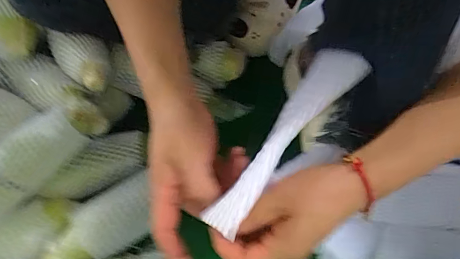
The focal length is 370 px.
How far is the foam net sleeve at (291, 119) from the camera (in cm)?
29.1
